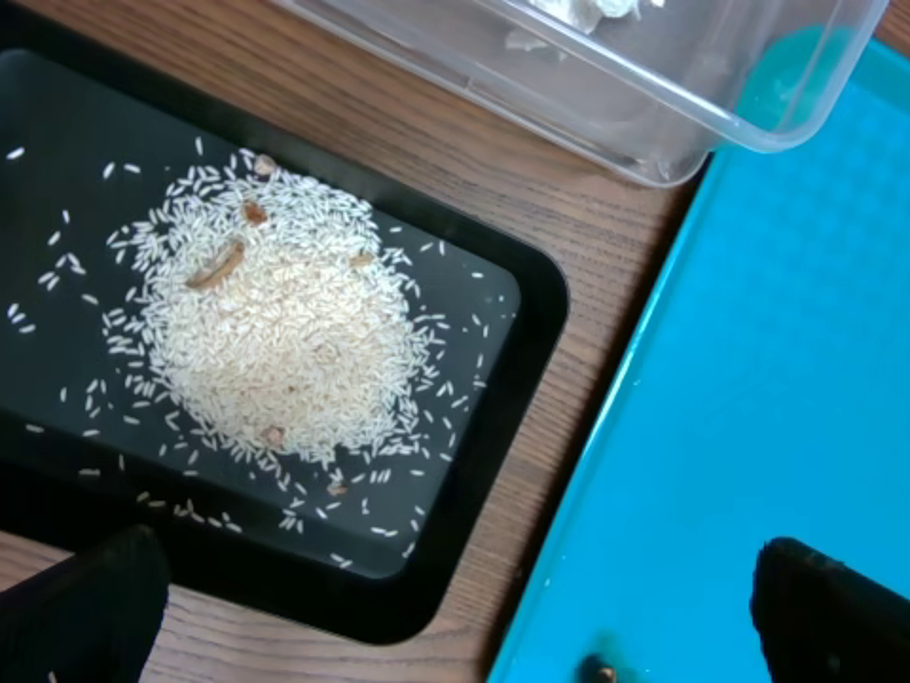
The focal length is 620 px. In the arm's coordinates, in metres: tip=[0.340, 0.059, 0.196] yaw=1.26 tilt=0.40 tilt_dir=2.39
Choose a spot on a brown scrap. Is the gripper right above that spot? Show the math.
Brown scrap: pixel (205, 281)
Going straight down, the gripper lands at: (385, 374)
Offset right in the picture ≈ -0.079 m
Offset up in the picture ≈ 0.042 m
Picture right, in the arm's axes = (cos(yaw), sin(yaw)) = (cos(1.26), sin(1.26)) = (0.306, 0.952)
Picture up, in the arm's axes = (-sin(yaw), cos(yaw)) = (-0.952, 0.306)
Move = offset right * picture right + offset up * picture up = -0.079 * (0.306, 0.952) + 0.042 * (-0.952, 0.306) = (-0.064, -0.062) m
Target = tip + move = (0.340, 0.059) + (-0.064, -0.062) = (0.276, -0.003) m
Length of the move = sqrt((-0.064)^2 + (-0.062)^2) = 0.089 m
Lined up (within 0.02 m)? 0.089 >= 0.02, so no
